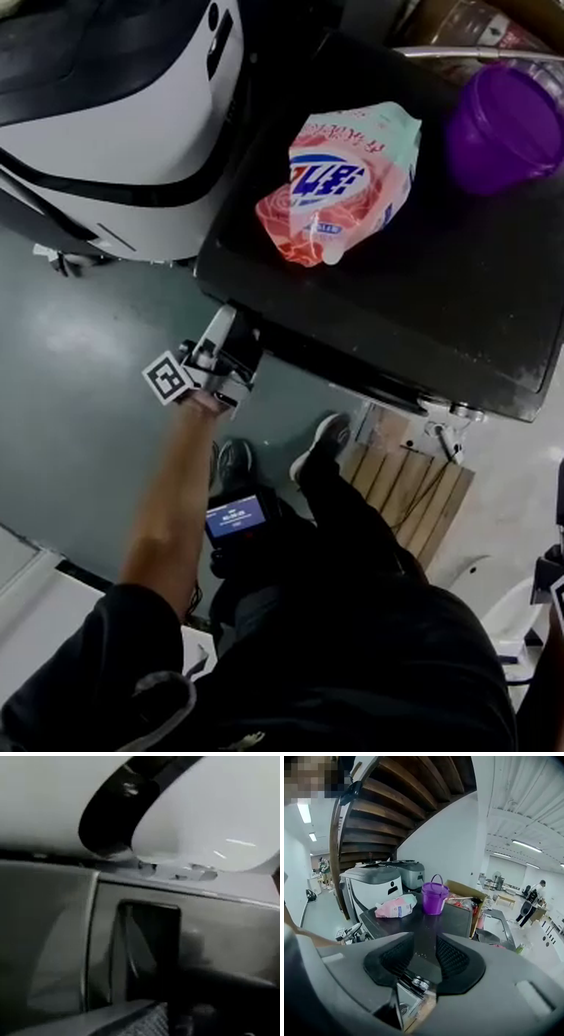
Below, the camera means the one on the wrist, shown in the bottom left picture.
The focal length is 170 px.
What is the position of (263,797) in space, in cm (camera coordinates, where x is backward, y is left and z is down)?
(-22.7, -19.5, -18.9)

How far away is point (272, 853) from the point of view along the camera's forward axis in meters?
0.281

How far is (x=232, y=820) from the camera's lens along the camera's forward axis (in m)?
0.260

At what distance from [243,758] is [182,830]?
0.167m

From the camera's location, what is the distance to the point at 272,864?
0.322 metres

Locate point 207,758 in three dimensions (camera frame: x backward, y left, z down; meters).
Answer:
(-0.226, -0.082, -0.225)

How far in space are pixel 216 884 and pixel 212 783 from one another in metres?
1.294

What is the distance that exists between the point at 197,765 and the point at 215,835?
0.406 feet

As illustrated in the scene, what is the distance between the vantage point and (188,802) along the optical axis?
0.259 meters

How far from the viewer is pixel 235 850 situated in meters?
0.307

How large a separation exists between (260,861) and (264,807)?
127mm

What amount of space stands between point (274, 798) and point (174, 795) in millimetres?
183

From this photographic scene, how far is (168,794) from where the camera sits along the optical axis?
0.256 metres

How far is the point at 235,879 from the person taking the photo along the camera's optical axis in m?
1.387

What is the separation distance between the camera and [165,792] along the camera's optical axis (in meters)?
0.255

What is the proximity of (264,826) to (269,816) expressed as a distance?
2.1 cm

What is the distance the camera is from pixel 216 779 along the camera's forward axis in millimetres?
235

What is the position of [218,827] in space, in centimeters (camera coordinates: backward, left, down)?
(-27.4, -12.8, -12.7)
